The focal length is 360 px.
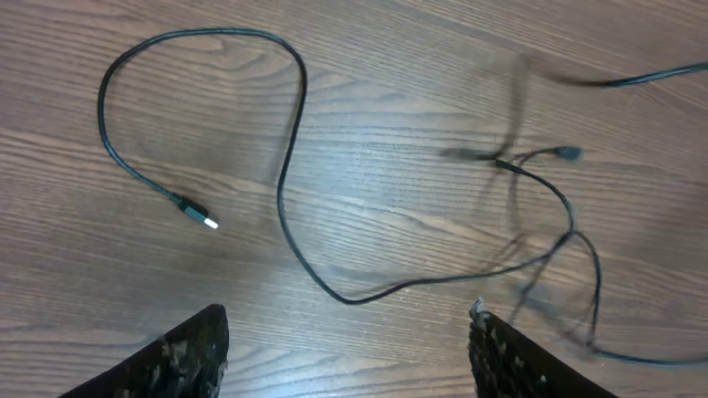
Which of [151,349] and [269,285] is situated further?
[269,285]

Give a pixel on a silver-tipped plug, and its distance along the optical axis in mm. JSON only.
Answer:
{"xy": [201, 216], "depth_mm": 321}

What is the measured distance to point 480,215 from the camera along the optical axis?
405 mm

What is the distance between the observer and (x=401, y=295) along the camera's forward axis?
38.8 centimetres

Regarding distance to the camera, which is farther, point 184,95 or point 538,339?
point 538,339

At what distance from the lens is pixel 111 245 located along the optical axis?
32.3cm

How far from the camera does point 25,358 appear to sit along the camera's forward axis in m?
0.312

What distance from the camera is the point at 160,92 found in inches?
12.90

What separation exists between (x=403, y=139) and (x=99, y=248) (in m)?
0.307

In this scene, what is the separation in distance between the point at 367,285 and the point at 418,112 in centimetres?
19.2

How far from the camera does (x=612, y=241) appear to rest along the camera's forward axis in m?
0.448

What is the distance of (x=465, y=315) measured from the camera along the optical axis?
1.331 feet

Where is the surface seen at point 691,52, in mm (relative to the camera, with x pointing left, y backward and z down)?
(-438, -464, -192)

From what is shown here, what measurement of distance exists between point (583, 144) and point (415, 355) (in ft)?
1.052

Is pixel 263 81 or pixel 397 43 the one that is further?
pixel 397 43

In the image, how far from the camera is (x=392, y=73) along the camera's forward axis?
376mm

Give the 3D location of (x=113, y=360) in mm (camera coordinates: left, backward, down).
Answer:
(222, -327, 148)

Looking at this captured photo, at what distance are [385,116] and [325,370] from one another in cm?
27.2
